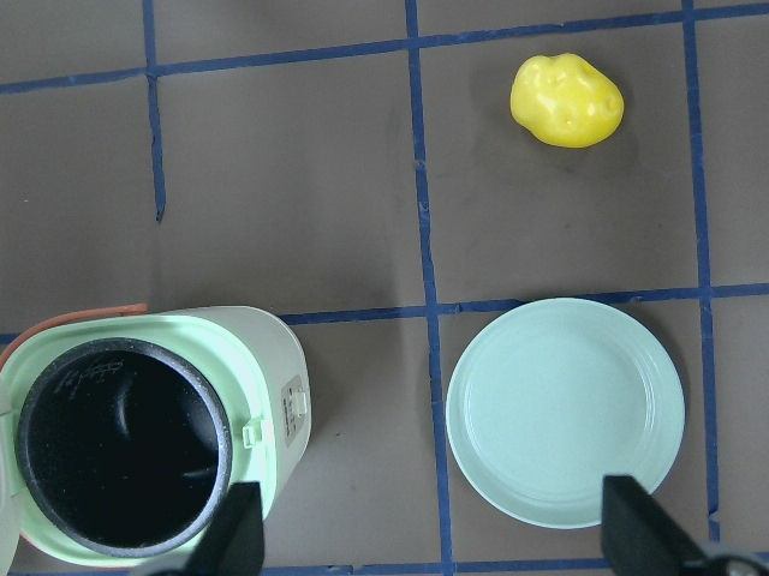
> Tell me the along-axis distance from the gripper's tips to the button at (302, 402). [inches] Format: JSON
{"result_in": 10.9}
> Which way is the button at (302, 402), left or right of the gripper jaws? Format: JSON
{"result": "left"}
